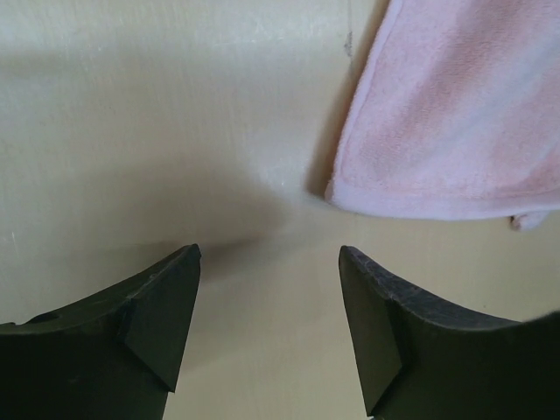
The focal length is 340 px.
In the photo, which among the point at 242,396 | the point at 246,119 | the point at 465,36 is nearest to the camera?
the point at 246,119

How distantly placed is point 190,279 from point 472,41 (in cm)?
17.7

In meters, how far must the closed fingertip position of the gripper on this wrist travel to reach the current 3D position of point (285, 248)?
0.029

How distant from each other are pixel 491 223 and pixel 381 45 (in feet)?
0.502

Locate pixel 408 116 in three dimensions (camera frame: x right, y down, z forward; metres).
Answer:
(0.067, -0.052, 0.181)

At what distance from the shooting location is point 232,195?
0.515ft

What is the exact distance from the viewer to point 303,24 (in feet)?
0.476

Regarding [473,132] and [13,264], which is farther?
[473,132]

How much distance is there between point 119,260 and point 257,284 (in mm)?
67

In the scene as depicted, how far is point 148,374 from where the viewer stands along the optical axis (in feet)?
0.307

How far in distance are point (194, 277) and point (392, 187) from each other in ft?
0.389

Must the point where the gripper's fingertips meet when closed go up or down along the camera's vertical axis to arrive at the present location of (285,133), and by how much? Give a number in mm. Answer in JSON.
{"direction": "up", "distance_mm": 54}

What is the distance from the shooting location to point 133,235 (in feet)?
0.476

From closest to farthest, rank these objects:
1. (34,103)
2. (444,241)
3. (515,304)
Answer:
(34,103), (444,241), (515,304)

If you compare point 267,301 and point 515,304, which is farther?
point 515,304

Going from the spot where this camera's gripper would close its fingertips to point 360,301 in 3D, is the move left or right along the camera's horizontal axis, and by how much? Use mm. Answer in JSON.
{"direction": "right", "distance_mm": 31}

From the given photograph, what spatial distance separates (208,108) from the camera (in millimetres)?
141

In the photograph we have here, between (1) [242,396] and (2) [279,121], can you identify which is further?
(1) [242,396]

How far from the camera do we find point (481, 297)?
26.3 cm

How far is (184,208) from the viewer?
0.492ft

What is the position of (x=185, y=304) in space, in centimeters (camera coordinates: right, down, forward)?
(-3.6, 3.3, 12.8)

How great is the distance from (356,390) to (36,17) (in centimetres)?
26.3

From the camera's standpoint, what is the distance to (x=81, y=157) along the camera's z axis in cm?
12.9

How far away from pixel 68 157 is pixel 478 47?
19.3cm

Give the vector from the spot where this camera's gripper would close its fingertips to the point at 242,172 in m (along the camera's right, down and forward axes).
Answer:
(-0.012, -0.035, 0.006)

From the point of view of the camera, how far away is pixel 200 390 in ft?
0.607

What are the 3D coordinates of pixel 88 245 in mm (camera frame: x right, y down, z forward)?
(-79, 13, 139)
